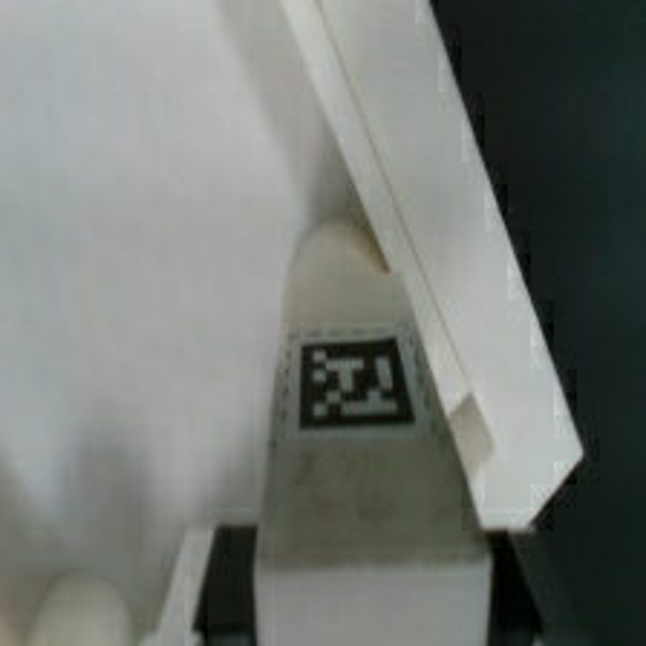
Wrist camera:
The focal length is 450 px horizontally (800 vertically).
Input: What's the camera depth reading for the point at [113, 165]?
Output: The camera is 13.3 centimeters from the point at [113, 165].
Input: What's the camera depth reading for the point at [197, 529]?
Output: The camera is 16.0 centimeters from the point at [197, 529].
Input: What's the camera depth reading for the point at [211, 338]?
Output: The camera is 14.6 centimeters from the point at [211, 338].
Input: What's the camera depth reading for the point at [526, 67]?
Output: The camera is 13.9 centimeters from the point at [526, 67].
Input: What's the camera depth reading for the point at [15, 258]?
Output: The camera is 13.7 centimeters from the point at [15, 258].
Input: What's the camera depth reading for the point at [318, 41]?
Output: The camera is 10.6 centimeters from the point at [318, 41].
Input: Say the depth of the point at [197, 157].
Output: It's about 13.5 centimeters away.
